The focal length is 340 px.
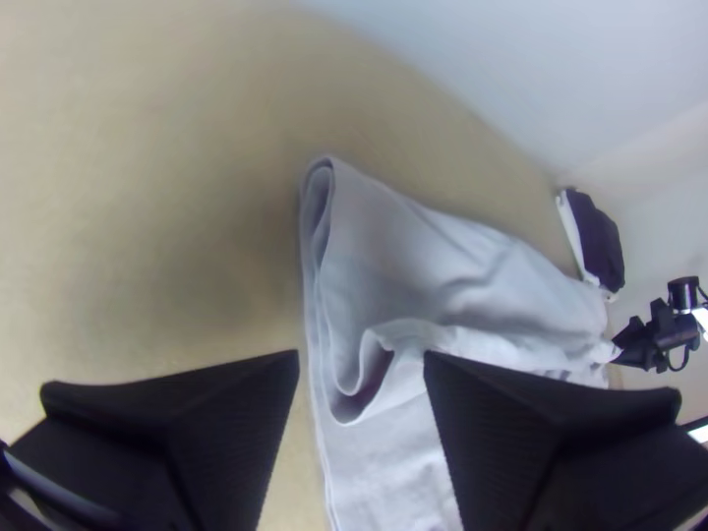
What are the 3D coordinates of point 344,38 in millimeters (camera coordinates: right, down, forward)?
(-10, -227, 284)

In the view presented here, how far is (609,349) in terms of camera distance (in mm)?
409

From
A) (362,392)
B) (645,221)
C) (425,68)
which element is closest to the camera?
(362,392)

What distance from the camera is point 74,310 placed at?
0.087 m

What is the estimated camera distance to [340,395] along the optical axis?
0.140m

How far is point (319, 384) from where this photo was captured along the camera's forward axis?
139 mm

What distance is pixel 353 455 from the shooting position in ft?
0.445

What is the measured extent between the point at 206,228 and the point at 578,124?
1053 mm

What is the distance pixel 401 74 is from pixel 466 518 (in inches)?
15.28

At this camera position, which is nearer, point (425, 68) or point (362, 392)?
point (362, 392)

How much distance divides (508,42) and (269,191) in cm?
64.0

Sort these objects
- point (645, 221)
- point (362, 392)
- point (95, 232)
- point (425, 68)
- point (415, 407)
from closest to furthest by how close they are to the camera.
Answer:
point (95, 232) → point (362, 392) → point (415, 407) → point (425, 68) → point (645, 221)

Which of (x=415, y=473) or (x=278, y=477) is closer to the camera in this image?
(x=278, y=477)

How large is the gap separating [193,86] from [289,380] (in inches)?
6.23

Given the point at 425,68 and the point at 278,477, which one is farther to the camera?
the point at 425,68

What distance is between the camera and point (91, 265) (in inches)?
3.79

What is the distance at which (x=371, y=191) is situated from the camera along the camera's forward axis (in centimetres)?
18.7

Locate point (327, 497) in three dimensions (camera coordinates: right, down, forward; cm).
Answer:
(-1.2, 9.9, 12.0)

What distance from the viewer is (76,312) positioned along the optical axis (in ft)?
0.287

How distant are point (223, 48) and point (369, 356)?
20.4 cm

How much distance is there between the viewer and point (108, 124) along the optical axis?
4.48 inches

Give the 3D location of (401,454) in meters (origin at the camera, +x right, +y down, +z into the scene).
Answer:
(0.024, 0.095, 0.151)

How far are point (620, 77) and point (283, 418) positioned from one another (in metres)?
1.016
